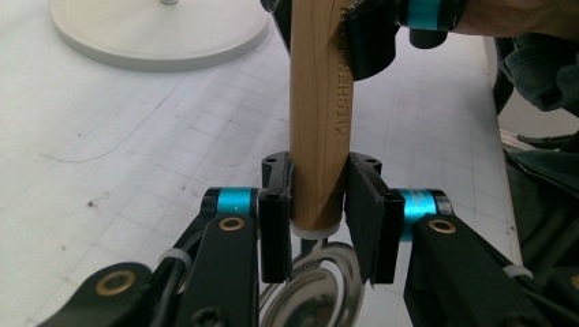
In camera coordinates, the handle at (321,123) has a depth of 8.8 centimeters.
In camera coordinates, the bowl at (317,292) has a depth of 16.0 centimeters.
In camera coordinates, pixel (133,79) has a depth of 24.3 centimeters.
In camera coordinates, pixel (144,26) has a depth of 27.2 centimeters.
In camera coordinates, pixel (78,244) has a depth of 16.0 centimeters.
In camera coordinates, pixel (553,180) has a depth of 33.1 centimeters.
